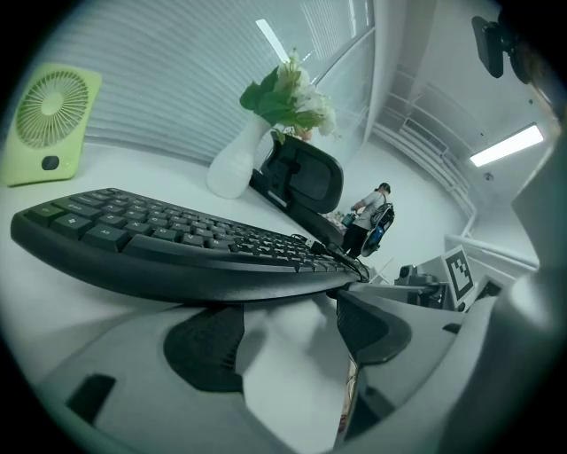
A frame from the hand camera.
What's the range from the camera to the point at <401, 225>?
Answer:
~1.849 m.
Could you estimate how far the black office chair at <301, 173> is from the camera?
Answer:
~0.381 m.
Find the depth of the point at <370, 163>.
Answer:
~1.893 m.
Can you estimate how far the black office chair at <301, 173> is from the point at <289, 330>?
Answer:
~0.379 m.
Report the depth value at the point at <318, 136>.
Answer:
~0.848 m.
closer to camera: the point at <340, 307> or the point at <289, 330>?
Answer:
The point at <340, 307>.
